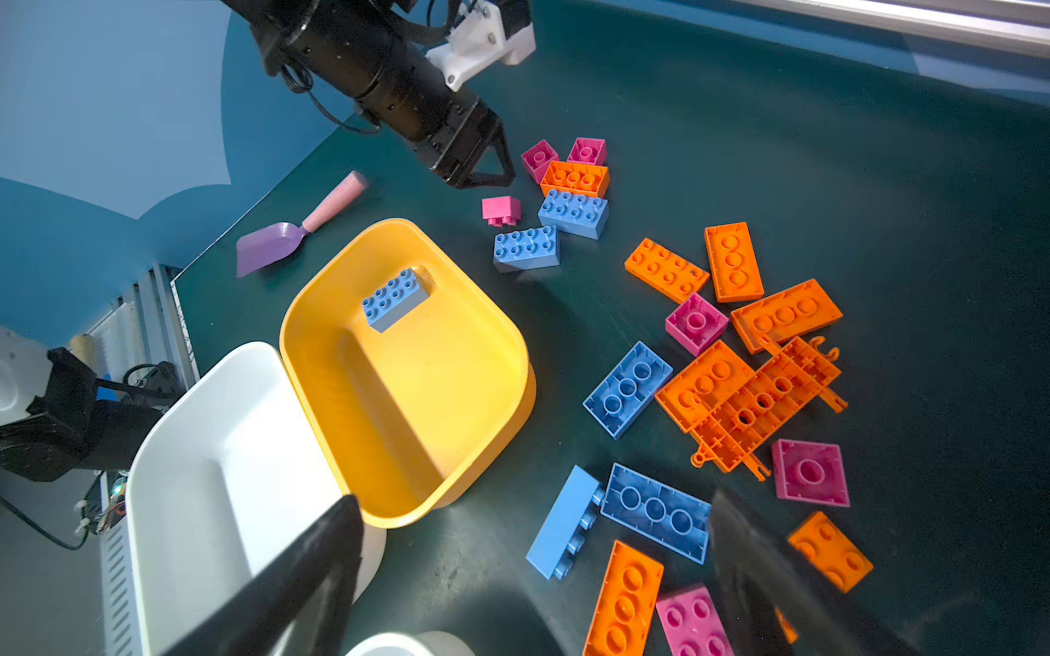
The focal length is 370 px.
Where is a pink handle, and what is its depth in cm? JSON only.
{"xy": [344, 194], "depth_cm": 48.9}
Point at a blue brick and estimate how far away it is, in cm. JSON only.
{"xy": [625, 392], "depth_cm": 28.1}
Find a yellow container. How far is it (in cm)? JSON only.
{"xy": [417, 397], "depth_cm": 34.4}
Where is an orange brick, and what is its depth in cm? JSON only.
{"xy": [625, 607], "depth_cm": 22.9}
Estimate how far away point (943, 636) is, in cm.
19.3
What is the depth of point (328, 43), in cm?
22.5
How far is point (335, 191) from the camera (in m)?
0.49
